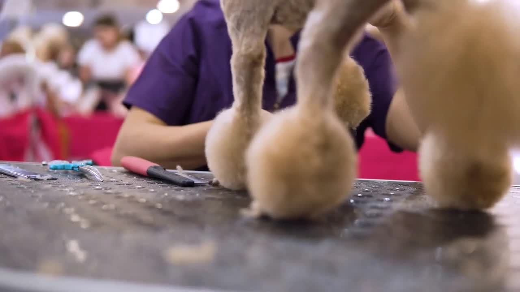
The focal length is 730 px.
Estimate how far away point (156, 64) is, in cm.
209.3
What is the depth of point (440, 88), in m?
1.119
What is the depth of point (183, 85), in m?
2.064
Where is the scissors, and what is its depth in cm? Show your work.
Location: (76, 168)
Edges: (42, 162), (102, 175)
Apparent size = sqrt((102 - 42)^2 + (175 - 162)^2) = 61 px
Real size ≈ 13.7 cm
Depth = focal length * real size / apparent size = 730 * 13.7 / 61 = 164.0 cm
